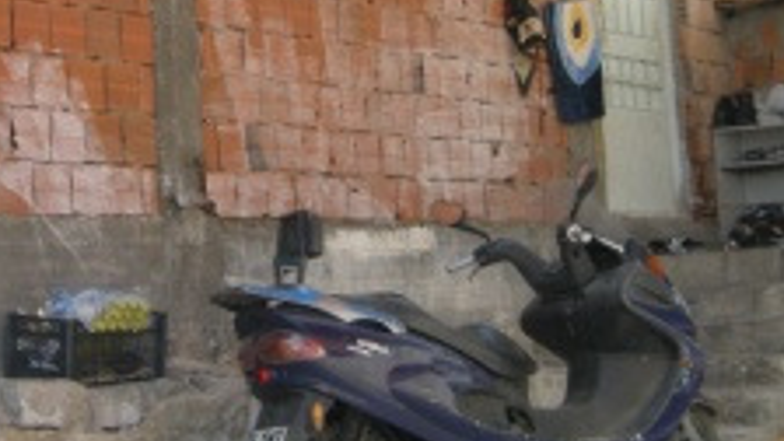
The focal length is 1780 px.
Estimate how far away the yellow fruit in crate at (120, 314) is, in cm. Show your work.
Edges: (92, 319), (149, 319)
Physical size: about 23.8 cm
Size in the image = 149 - 92 = 57 px
Distance = focal length * physical size / size in the image = 1780 * 23.8 / 57 = 743.2 cm
